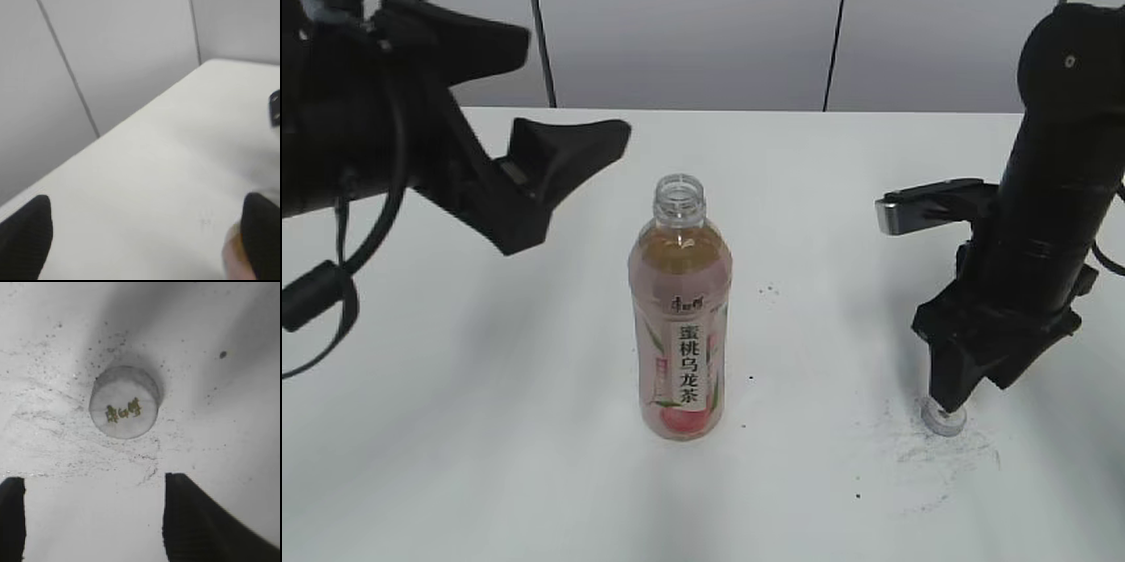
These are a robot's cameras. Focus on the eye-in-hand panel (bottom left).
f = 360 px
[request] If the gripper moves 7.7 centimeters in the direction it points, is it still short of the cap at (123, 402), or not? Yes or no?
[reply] No.
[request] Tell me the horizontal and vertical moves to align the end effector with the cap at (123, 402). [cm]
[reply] 1.2 centimeters to the right; 2.3 centimeters up.
